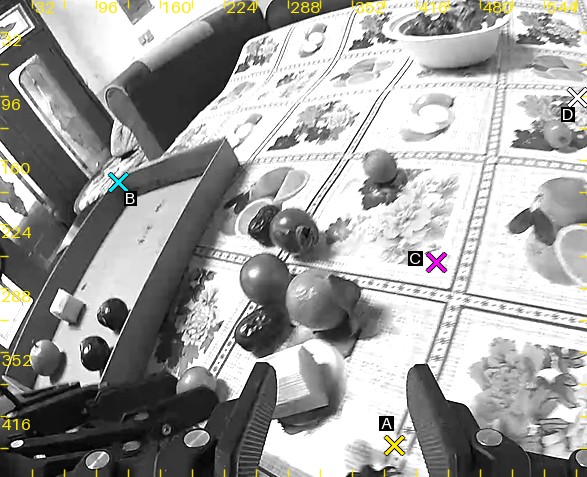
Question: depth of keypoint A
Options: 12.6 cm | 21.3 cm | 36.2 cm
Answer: 12.6 cm

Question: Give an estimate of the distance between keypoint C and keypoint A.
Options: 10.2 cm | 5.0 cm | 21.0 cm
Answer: 10.2 cm

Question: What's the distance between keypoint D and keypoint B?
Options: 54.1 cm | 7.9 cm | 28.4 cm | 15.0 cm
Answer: 54.1 cm

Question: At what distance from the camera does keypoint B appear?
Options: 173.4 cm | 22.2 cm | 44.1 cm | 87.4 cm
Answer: 44.1 cm

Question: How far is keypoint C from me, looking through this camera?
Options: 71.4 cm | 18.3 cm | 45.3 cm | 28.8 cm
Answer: 18.3 cm

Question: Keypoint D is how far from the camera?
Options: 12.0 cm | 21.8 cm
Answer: 21.8 cm

